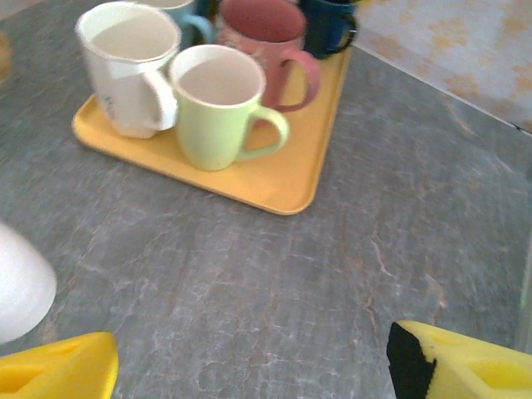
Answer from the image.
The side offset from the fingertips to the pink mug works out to 1.2 centimeters right.
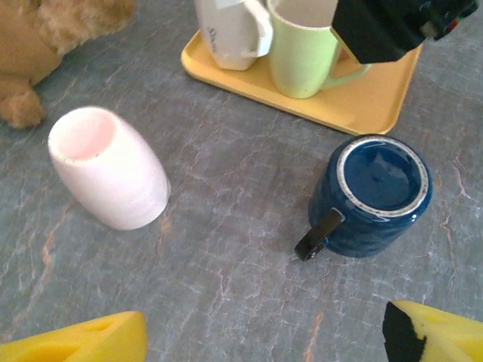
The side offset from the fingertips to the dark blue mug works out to 8.2 centimeters right.
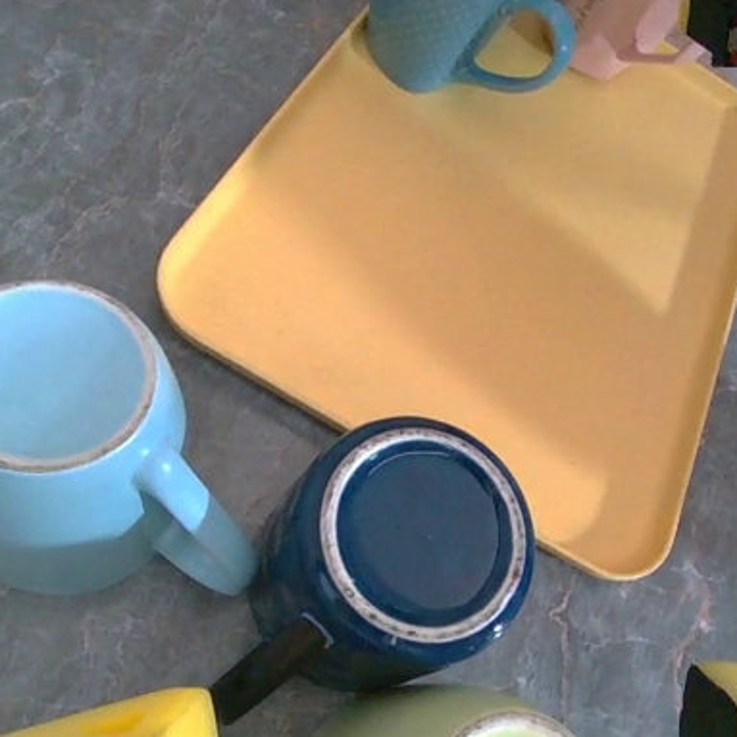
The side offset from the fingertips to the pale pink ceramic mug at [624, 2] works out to 10.0 centimeters right.
